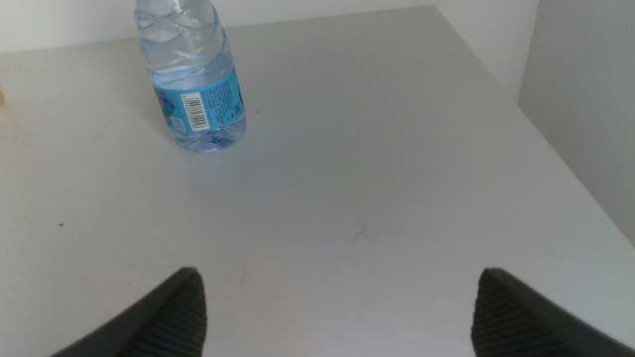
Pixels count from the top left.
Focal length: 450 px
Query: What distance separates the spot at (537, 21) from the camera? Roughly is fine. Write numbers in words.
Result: twenty-six inches
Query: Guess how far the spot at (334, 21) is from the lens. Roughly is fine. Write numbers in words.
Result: twenty-four inches
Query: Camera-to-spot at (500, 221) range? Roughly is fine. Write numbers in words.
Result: twelve inches
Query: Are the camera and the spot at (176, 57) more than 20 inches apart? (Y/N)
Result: N
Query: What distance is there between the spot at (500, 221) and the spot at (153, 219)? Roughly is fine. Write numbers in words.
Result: nine inches
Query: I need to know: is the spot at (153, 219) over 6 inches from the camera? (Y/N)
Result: Y
